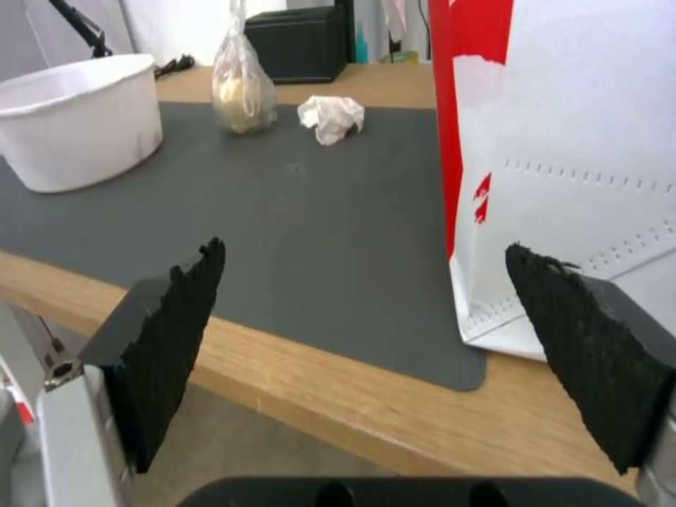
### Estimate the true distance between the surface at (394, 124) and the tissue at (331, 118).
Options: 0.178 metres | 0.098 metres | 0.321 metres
0.098 metres

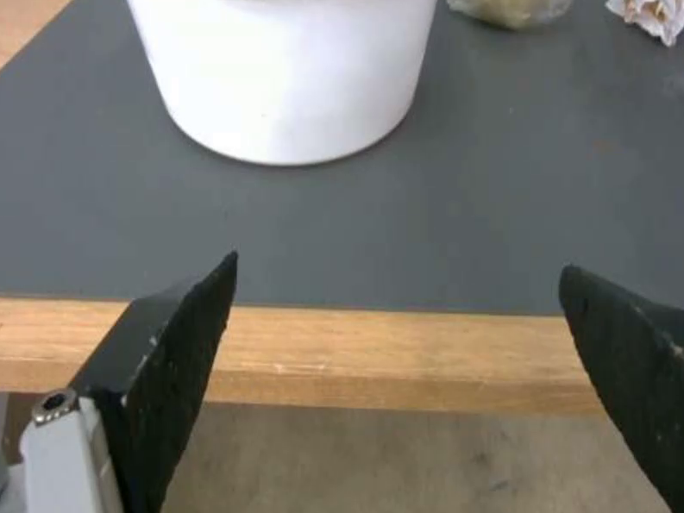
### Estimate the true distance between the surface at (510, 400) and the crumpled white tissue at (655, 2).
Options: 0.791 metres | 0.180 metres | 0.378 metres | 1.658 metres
0.378 metres

